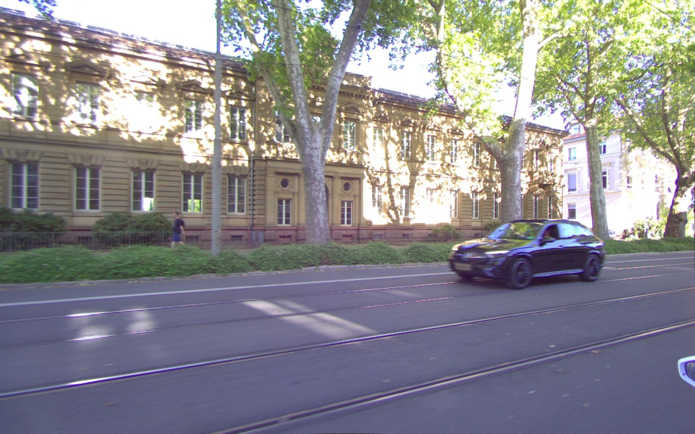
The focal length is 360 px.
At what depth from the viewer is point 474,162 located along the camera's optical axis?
31286 mm

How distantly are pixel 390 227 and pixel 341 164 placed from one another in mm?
6174

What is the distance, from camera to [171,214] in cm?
2005

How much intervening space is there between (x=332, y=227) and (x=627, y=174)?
40.7 metres

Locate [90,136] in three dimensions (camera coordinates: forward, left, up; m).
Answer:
(18.21, 13.26, 4.09)

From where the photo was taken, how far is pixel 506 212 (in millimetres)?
17114

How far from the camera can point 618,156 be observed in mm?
42111

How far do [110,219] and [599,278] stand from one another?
764 inches

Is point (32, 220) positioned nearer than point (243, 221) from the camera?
Yes

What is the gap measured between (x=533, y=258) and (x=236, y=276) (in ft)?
24.1

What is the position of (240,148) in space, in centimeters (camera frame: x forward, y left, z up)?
(2185, 671, 417)

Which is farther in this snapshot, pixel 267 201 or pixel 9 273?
pixel 267 201

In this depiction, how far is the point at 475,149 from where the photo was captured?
105ft

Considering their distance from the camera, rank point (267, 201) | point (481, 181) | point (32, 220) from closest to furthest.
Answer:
1. point (32, 220)
2. point (267, 201)
3. point (481, 181)

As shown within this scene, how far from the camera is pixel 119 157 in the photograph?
18.9 m

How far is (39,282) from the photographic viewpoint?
7.81 meters

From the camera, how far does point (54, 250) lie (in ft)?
29.7

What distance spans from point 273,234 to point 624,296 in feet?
59.4

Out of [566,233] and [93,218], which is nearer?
[566,233]

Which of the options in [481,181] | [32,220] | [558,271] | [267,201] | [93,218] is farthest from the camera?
[481,181]

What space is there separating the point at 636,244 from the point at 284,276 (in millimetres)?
22469

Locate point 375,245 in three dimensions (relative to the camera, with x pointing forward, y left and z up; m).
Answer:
(13.28, -0.95, -0.93)

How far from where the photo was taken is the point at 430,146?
112ft
